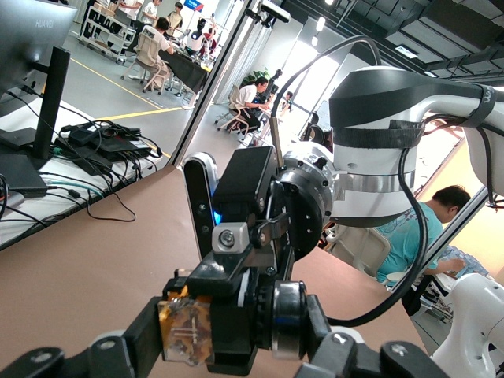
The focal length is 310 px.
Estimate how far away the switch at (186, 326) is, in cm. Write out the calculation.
Real size ≈ 2.2 cm
Edge pixels: (160, 328), (210, 325)
Apparent size = sqrt((210 - 160)^2 + (328 - 325)^2) = 50 px
Distance from the camera = focal length * real size / apparent size = 310 * 2.2 / 50 = 13.6 cm
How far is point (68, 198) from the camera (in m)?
0.840
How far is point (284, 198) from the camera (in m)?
0.265
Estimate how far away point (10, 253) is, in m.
0.610
